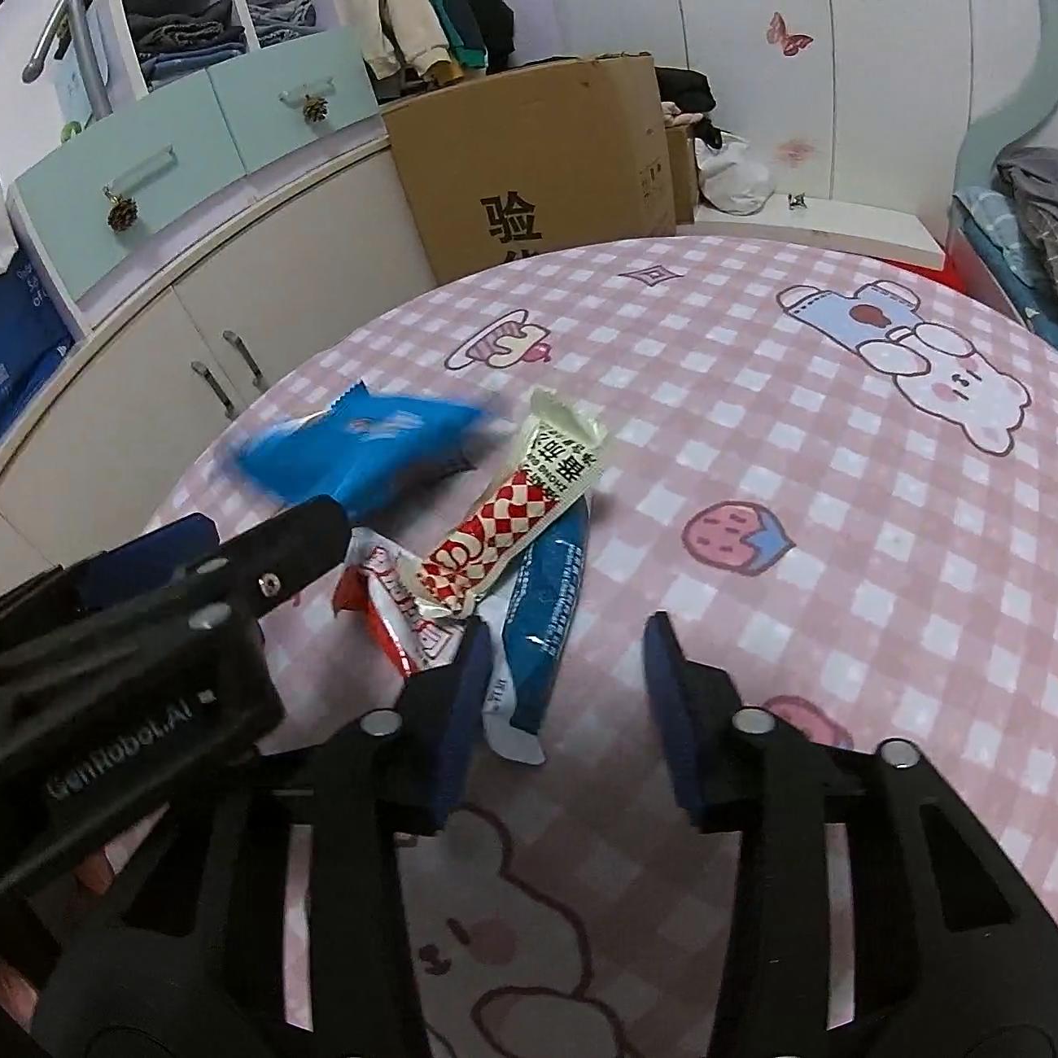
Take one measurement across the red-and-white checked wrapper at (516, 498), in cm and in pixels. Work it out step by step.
Actual size ≈ 7.2 cm
Edges: (425, 615), (581, 415)
Apparent size = sqrt((581 - 425)^2 + (615 - 415)^2) = 254 px
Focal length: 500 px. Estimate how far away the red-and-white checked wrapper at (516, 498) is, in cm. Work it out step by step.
Depth = focal length * actual size / apparent size = 500 * 7.2 / 254 = 14.2 cm
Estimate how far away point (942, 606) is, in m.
0.114
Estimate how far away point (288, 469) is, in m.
0.148
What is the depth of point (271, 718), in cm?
6.6
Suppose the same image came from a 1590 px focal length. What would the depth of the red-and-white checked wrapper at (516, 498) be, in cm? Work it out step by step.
Depth = focal length * actual size / apparent size = 1590 * 7.2 / 254 = 45.1 cm
